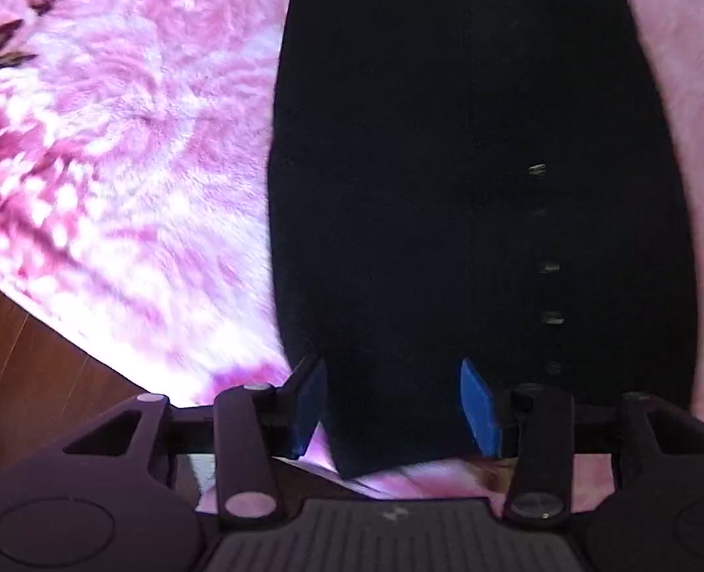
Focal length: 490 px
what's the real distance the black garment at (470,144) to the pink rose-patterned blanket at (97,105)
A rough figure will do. 11 inches.
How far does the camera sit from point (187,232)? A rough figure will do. 12 inches.
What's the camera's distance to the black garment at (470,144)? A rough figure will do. 14 inches.
